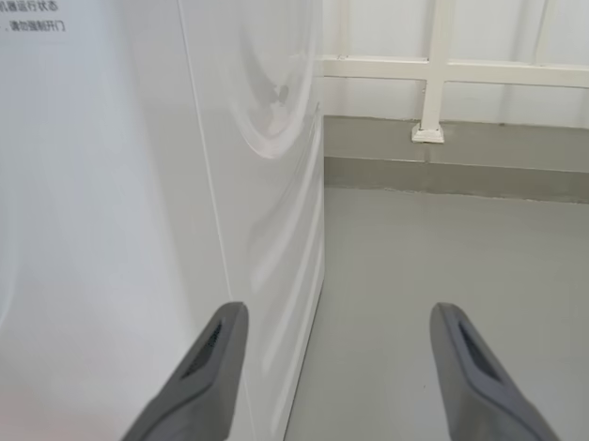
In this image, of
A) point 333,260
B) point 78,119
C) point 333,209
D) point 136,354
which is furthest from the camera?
point 333,209

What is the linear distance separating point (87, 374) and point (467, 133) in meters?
1.11

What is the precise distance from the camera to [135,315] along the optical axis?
0.841 ft

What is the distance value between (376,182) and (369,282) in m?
0.36

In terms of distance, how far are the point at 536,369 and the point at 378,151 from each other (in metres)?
0.64

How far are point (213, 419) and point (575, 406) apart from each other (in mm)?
655

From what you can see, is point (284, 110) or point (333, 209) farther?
point (333, 209)

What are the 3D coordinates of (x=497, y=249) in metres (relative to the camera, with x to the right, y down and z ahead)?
(0.401, 0.057, 0.888)

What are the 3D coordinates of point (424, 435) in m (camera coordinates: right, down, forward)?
(0.162, 0.272, 0.540)

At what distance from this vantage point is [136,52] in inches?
7.45

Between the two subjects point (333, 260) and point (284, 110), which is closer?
point (284, 110)

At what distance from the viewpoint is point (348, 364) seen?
25.46 inches

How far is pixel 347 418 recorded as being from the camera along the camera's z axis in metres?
0.57

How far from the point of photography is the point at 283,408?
1.697 feet

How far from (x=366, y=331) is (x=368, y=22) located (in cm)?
77.0

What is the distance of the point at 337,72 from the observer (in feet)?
3.78

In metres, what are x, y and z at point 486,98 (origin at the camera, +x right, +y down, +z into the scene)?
(0.499, -0.319, 1.217)

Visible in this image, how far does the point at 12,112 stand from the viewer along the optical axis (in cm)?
20.4

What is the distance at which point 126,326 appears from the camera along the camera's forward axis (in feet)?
0.86

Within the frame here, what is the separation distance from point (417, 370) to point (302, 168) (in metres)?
0.33

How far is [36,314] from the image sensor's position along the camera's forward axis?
27.1 cm

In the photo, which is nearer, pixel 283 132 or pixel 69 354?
pixel 69 354

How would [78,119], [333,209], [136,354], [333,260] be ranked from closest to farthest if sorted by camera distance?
[78,119], [136,354], [333,260], [333,209]
